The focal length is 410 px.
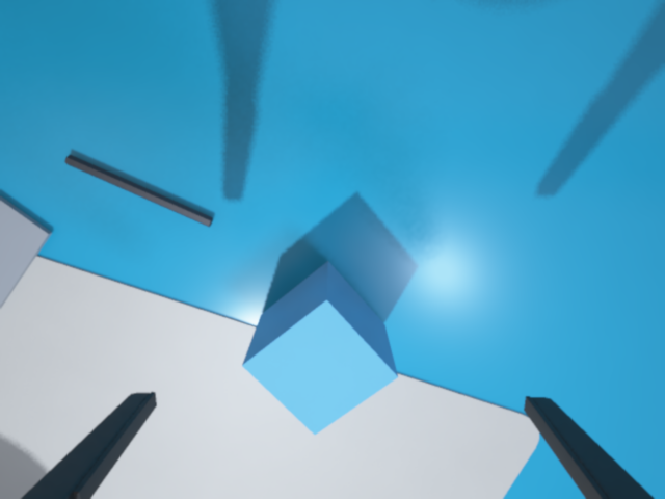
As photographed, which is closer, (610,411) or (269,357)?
(269,357)

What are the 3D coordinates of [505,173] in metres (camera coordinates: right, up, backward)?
(0.065, 0.029, -0.154)

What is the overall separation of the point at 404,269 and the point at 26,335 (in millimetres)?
162

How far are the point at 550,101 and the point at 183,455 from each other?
8.54 inches

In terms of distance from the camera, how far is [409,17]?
13.8 cm

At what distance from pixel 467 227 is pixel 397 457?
11.5 centimetres

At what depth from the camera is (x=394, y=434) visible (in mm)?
189

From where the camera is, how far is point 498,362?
17.9cm

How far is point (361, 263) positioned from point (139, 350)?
0.337 feet

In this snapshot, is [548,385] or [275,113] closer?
[275,113]

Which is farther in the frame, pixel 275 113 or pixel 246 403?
pixel 246 403

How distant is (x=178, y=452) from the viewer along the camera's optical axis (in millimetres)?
193

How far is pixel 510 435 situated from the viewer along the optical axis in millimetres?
189

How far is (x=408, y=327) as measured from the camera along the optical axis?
17.4 cm

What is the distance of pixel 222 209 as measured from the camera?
158 mm

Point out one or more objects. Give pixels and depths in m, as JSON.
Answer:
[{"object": "cube", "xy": [321, 350], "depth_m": 0.134}]

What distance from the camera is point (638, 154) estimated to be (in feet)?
0.50

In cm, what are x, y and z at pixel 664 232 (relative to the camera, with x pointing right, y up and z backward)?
(13.1, 0.7, -16.1)
